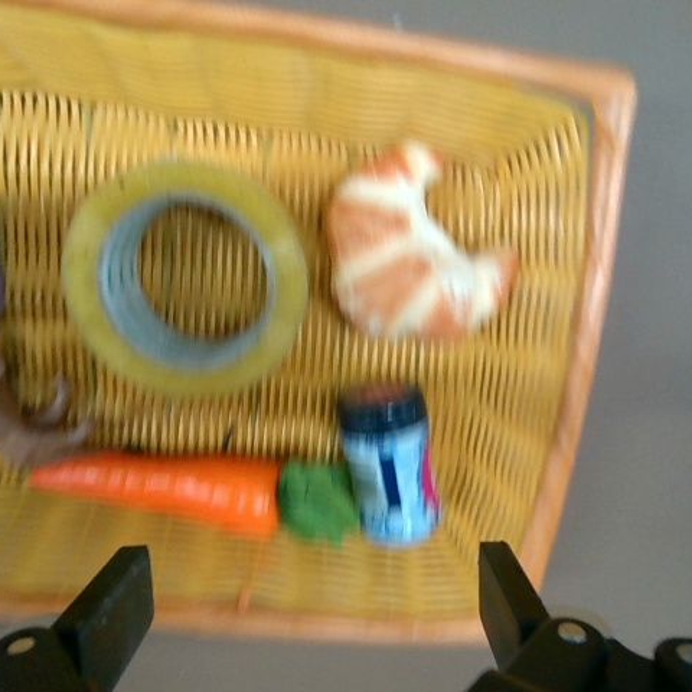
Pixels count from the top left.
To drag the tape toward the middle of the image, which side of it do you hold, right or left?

Right.

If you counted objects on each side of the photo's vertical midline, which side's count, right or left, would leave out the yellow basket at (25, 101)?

Right.

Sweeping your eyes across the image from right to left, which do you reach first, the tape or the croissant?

The croissant.

